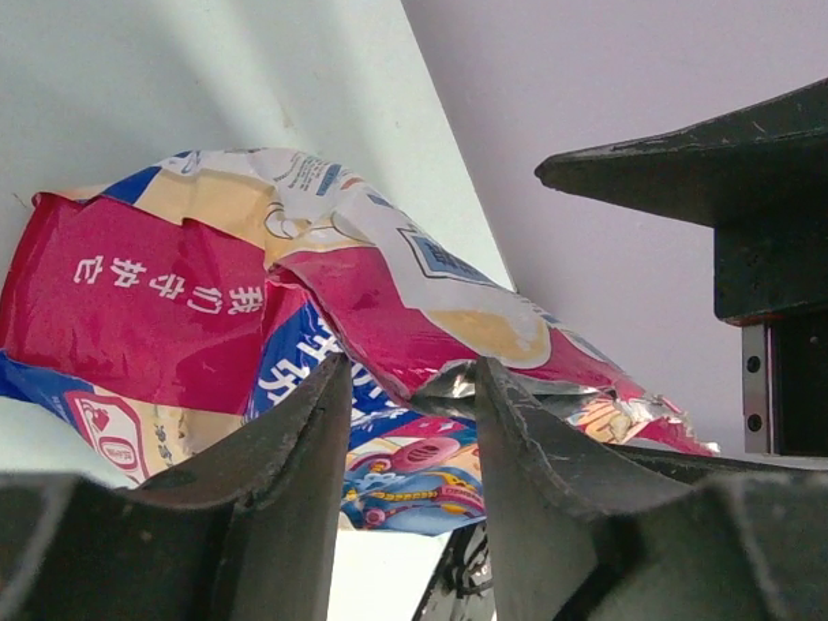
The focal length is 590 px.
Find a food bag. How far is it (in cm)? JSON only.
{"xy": [227, 266], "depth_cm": 27.7}
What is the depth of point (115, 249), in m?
0.28
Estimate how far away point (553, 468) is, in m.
0.08
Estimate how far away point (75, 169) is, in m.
0.34
